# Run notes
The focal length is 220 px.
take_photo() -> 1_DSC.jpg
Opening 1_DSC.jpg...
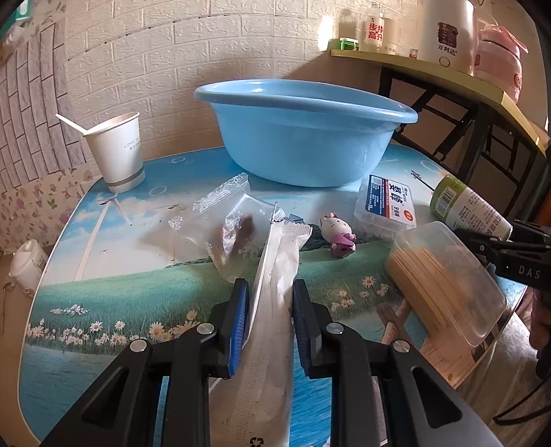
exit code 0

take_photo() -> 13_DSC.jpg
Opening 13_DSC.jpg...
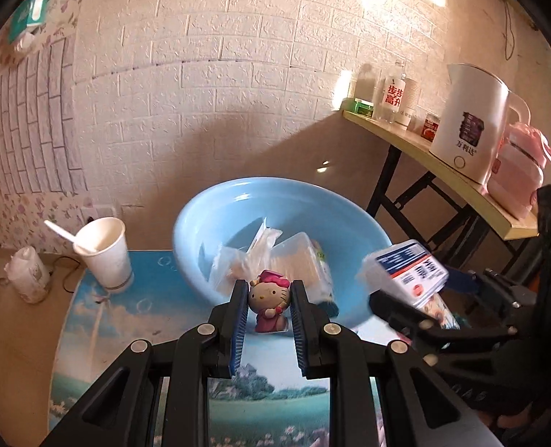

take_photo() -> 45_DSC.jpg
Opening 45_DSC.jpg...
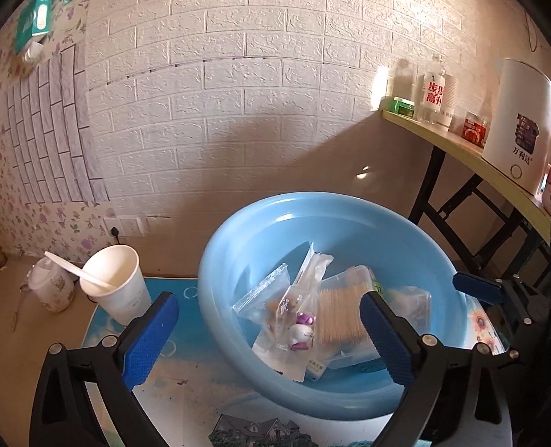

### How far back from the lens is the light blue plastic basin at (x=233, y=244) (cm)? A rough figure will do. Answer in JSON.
{"estimate_cm": 21}

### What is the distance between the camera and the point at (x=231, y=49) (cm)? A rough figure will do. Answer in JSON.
{"estimate_cm": 42}

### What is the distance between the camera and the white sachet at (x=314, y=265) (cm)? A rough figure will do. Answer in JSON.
{"estimate_cm": 27}

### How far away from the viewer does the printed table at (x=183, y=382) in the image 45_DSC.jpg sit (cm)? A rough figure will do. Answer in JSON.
{"estimate_cm": 16}

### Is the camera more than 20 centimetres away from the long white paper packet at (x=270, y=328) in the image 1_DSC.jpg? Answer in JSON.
{"estimate": false}

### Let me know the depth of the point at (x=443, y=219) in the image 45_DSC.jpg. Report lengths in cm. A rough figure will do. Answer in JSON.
{"estimate_cm": 50}

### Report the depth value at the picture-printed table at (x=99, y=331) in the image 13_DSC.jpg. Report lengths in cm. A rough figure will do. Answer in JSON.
{"estimate_cm": 18}

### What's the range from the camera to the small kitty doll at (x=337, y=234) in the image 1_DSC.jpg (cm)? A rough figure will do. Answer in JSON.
{"estimate_cm": 15}

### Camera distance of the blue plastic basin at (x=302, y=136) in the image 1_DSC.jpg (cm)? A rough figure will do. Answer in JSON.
{"estimate_cm": 17}

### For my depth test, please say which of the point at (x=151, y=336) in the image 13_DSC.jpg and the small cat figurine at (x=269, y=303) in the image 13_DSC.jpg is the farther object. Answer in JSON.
{"estimate": "point at (x=151, y=336) in the image 13_DSC.jpg"}

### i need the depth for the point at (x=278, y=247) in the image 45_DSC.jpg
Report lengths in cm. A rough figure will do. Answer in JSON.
{"estimate_cm": 27}

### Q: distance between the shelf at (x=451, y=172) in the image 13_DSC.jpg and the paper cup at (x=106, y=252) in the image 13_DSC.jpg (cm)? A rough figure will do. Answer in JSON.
{"estimate_cm": 49}

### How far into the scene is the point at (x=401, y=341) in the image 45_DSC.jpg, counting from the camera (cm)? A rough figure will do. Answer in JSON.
{"estimate_cm": 7}

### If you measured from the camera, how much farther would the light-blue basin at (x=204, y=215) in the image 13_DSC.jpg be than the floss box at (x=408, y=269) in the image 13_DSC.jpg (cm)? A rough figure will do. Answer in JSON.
{"estimate_cm": 13}

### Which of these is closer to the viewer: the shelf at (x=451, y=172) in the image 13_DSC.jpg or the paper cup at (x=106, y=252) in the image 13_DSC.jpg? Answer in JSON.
{"estimate": "paper cup"}

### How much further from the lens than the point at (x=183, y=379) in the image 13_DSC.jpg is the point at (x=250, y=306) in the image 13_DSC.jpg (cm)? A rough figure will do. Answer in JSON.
{"estimate_cm": 6}

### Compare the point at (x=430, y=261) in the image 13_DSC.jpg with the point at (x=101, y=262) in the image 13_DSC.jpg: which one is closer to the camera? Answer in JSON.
{"estimate": "point at (x=430, y=261) in the image 13_DSC.jpg"}

